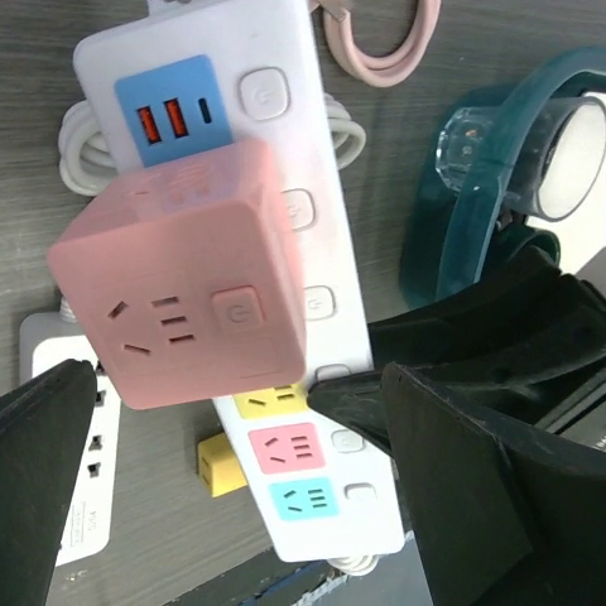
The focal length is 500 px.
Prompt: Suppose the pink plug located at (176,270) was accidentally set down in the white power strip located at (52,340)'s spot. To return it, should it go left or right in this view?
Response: right

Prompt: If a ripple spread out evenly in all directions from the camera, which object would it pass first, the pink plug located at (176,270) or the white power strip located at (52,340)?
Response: the pink plug

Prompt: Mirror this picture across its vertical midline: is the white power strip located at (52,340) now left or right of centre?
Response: right

